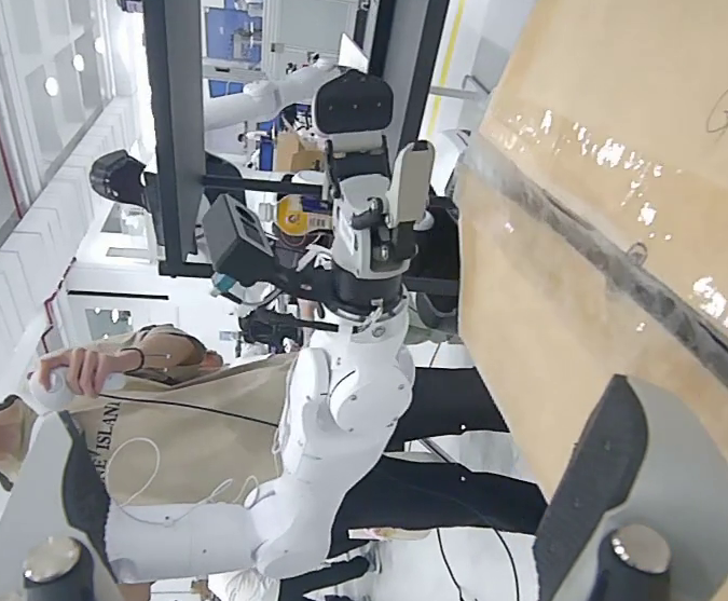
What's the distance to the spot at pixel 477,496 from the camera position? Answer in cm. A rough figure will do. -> 84
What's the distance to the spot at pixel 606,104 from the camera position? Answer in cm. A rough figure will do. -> 21
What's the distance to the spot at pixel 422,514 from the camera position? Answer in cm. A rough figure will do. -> 79
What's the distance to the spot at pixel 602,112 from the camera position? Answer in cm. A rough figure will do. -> 21
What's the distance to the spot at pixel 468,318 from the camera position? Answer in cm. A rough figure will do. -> 33
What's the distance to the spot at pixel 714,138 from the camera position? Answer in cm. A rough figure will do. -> 16
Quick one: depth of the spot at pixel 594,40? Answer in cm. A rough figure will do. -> 22
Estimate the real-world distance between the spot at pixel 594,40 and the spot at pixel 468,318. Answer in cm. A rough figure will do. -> 17
